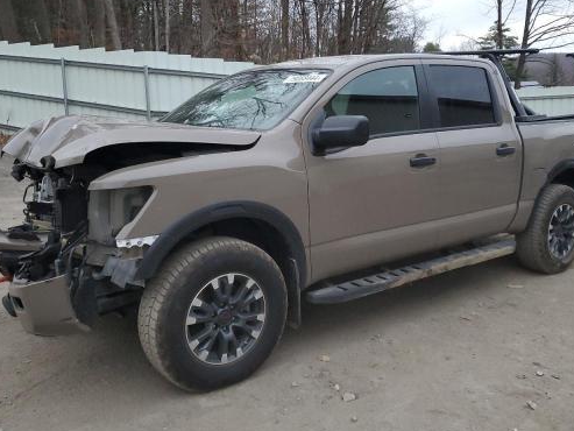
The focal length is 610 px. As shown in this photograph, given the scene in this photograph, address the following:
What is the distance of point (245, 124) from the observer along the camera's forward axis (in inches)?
155

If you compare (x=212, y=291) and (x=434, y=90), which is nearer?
(x=212, y=291)

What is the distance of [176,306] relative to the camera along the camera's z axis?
3212 mm

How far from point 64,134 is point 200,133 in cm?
74

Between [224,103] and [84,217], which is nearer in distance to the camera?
[84,217]

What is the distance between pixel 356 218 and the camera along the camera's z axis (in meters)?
3.98

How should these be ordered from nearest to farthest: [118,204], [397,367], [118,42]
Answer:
1. [118,204]
2. [397,367]
3. [118,42]

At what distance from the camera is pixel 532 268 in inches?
220

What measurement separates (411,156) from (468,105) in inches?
37.0

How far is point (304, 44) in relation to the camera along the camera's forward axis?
65.8ft

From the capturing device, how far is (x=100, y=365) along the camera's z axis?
3.82 meters

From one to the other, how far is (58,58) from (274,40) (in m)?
9.48

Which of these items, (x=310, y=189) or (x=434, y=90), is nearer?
(x=310, y=189)

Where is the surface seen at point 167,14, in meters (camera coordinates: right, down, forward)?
(-3.65, -6.12, 18.54)

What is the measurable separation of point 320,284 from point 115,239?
1.56 m

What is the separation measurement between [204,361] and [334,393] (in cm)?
77

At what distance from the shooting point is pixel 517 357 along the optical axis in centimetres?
392

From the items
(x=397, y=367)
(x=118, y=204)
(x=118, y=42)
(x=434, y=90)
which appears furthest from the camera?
(x=118, y=42)

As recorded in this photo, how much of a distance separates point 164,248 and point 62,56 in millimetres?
10871

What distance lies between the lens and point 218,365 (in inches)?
135

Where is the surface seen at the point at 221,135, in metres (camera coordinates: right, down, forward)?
(-0.37, -0.46, 3.47)

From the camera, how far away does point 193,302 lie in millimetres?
3303

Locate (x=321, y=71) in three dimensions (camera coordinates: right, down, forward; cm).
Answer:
(24, -98, 412)
